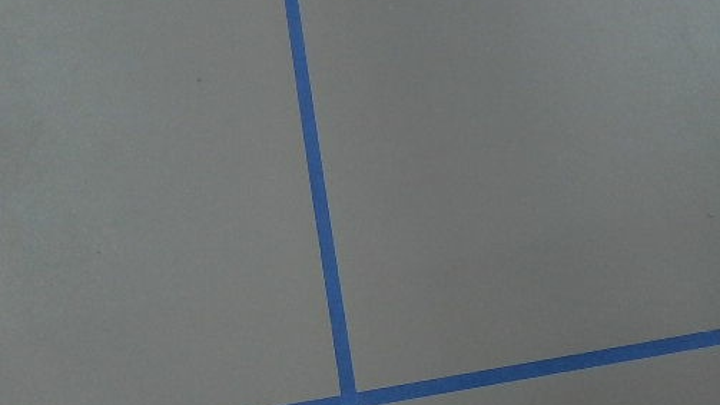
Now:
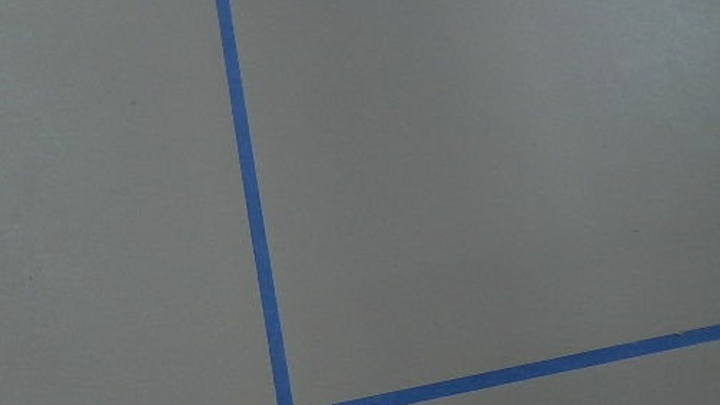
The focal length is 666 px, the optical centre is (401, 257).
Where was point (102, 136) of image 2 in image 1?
[168, 113]
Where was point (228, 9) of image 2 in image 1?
out of view
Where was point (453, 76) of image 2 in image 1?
[521, 54]
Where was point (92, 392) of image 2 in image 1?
[157, 367]
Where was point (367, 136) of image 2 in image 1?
[432, 115]
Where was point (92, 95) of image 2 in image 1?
[159, 72]
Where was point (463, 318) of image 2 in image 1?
[529, 302]
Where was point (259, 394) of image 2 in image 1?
[321, 374]
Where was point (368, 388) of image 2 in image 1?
[431, 371]
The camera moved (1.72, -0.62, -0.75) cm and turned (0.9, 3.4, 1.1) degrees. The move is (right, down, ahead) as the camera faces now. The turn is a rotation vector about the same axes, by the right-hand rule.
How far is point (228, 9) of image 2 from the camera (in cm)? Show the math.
In image 1: out of view, so can't triangulate
Depth by eye ≈ 50.6 cm
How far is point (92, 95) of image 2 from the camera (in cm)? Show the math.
In image 1: (159, 72)
Lens distortion: small
Corrected for the turn = (159, 72) rotated by (-0.9, -3.4, -1.1) degrees = (111, 84)
Disparity in x = 111 - 92 = 19 px
Pixels from centre = 111 - 401 = -290 px
Depth = (focal length · move right - pixels from centre · move ahead) / disparity = (666 · 1.72 - (-290) · (-0.75)) / 19 = (1145.52 - 217.5) / 19 = 928.02 / 19 = 48.8 cm
